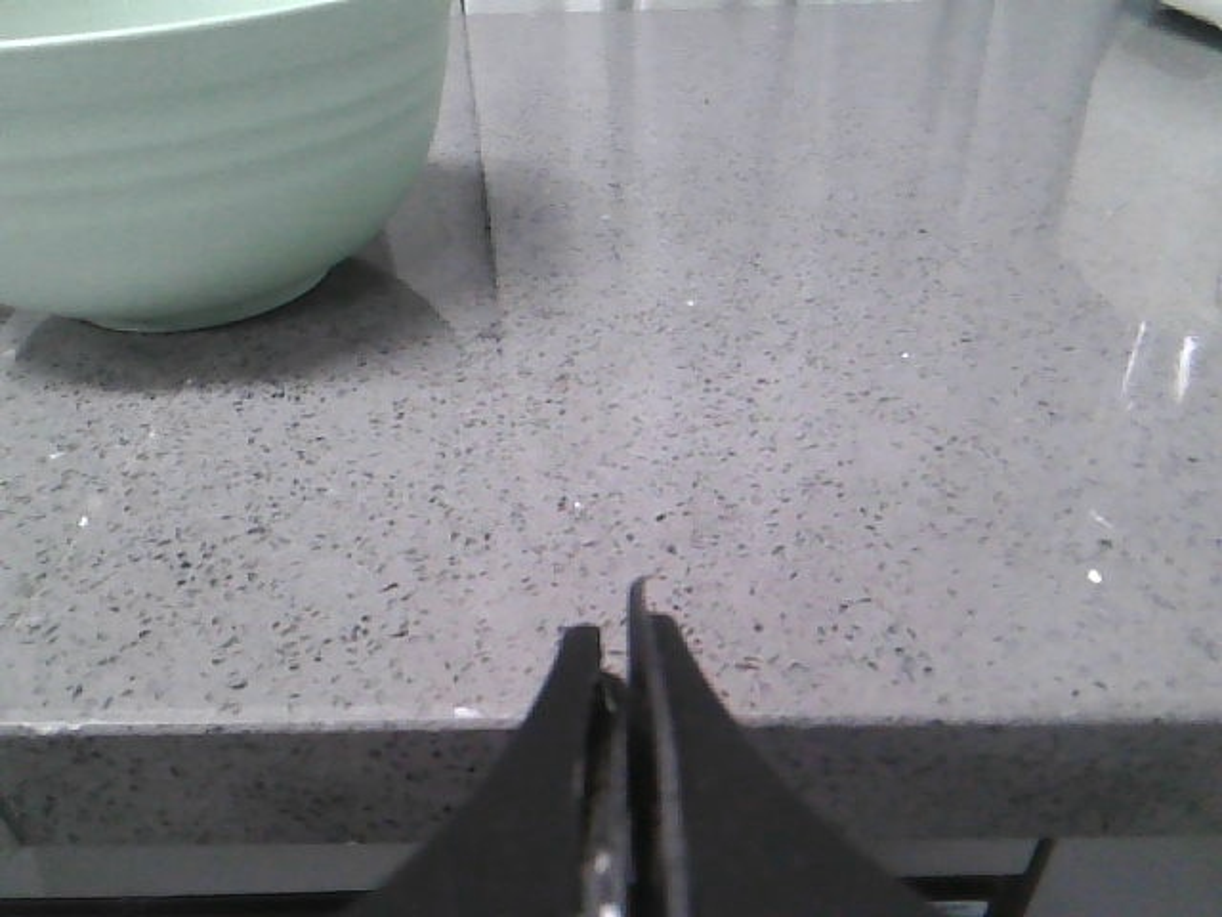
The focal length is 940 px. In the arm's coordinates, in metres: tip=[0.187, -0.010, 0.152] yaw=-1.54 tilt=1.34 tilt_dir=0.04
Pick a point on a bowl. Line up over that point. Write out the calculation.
Bowl: pixel (205, 151)
Spot straight below the gripper: (643, 905)
Gap right in the picture ≈ -0.098 m
Gap up in the picture ≈ 0.147 m
Picture right, in the arm's axes = (cos(yaw), sin(yaw)) = (cos(-1.54), sin(-1.54)) = (0.031, -1.000)
Picture up, in the arm's axes = (-sin(yaw), cos(yaw)) = (1.000, 0.031)
Move = gap right × picture right + gap up × picture up = -0.098 × (0.031, -1.000) + 0.147 × (1.000, 0.031) = (0.144, 0.103) m
Goal = tip + move = (0.187, -0.010) + (0.144, 0.103) = (0.331, 0.093) m
Length of the move = √(0.144² + 0.103²) = 0.177 m
Lined up before moving (within 0.02 m)? 0.177 ≥ 0.02, so no
